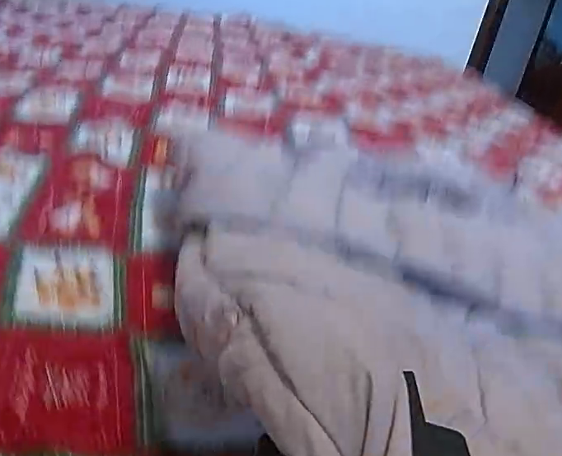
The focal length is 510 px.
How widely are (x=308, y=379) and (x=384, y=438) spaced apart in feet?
0.078

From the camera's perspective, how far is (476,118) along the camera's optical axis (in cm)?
98.7

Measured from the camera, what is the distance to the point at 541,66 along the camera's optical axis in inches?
161.01

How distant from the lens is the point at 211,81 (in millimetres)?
829

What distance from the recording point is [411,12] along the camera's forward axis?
7.682 feet

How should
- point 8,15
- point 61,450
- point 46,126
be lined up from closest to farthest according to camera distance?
point 61,450 → point 46,126 → point 8,15

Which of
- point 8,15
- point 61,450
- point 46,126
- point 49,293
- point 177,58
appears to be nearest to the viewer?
point 61,450

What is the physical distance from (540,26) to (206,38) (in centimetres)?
408.6

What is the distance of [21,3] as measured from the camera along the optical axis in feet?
4.170

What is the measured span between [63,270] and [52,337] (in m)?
0.070

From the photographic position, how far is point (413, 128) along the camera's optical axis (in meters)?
0.814

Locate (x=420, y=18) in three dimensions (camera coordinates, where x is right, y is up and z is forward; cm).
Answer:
(67.9, 107.9, 236.1)

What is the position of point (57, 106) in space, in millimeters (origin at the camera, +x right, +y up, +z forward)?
(-299, 160, 612)

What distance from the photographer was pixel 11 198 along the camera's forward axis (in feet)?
1.374

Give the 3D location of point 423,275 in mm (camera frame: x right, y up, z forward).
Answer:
(87, -29, 301)

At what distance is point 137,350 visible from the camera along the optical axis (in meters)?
0.306

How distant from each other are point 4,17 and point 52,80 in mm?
625

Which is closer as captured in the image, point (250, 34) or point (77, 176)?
point (77, 176)

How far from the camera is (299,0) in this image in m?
2.236

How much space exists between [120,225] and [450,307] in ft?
0.909

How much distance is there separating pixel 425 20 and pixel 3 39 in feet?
6.845

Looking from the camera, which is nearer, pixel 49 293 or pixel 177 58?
pixel 49 293
